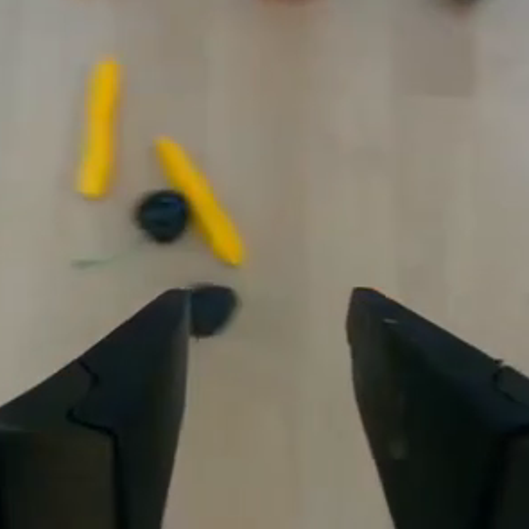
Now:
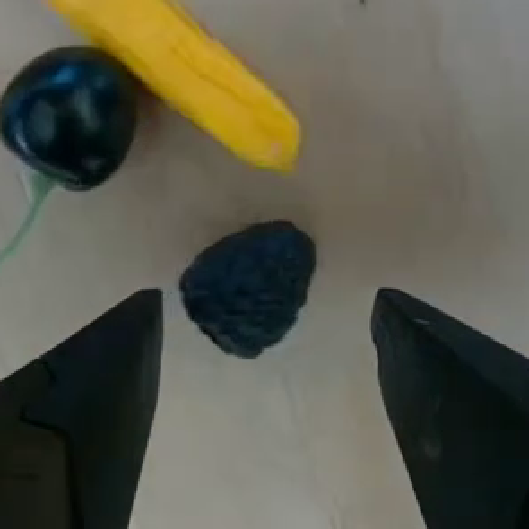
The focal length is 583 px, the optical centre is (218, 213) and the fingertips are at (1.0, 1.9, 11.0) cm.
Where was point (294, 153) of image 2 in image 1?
[241, 260]
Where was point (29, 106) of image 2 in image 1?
[149, 205]
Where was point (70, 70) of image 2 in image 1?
[172, 198]
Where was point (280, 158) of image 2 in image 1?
[235, 260]
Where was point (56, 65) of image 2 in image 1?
[166, 195]
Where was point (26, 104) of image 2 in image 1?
[147, 204]
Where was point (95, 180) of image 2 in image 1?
[165, 241]
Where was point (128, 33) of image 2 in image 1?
[192, 194]
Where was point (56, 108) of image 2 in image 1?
[161, 209]
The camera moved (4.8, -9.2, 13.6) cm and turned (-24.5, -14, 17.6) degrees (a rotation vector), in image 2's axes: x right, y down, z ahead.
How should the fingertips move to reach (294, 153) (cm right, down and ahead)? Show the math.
Same point in image 1: (241, 260)
Lens distortion: small
With the camera's turn undone = (241, 260) rotated by (24.5, 14, -17.6) degrees = (368, -33)
Disparity in y = -33 - 153 = -186 px
Pixels from centre = -33 - 213 = -246 px
Depth = (focal length × move down - pixels from centre × move ahead) / disparity = (583 × (-9.2) - (-246) × 13.6) / (-186) = (-5363.6 - (-3345.6)) / (-186) = -2018 / (-186) = 10.8 cm
Right of the camera = (x - centre x) × depth / focal length = (294 - 218) × 10.8 / 583 = 1.4 cm
Down from the camera = (y - centre y) × depth / focal length = (153 - 213) × 10.8 / 583 = -1.1 cm
Offset = (right, down, depth) - fingertips = (1.4, -1.1, 10.8) - (1.0, 1.9, 11.0) = (0.4, -3.0, -0.2) cm
Would the fingertips close on that exact spot? no
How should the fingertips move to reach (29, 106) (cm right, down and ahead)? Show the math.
Same point in image 1: (149, 205)
Lens distortion: small
With the camera's turn undone = (149, 205) rotated by (24.5, 14, -17.6) degrees = (252, -58)
Disparity in x = 252 - 29 = 223 px
Pixels from centre = 252 - 218 = 34 px
Depth = (focal length × move right - pixels from centre × move ahead) / disparity = (583 × 4.8 - 34 × 13.6) / 223 = (2798.4 - 462.4) / 223 = 2336 / 223 = 10.5 cm
Right of the camera = (x - centre x) × depth / focal length = (29 - 218) × 10.5 / 583 = -3.4 cm
Down from the camera = (y - centre y) × depth / focal length = (106 - 213) × 10.5 / 583 = -1.9 cm
Offset = (right, down, depth) - fingertips = (-3.4, -1.9, 10.5) - (1.0, 1.9, 11.0) = (-4.4, -3.8, -0.5) cm
Would the fingertips close on that exact spot? no
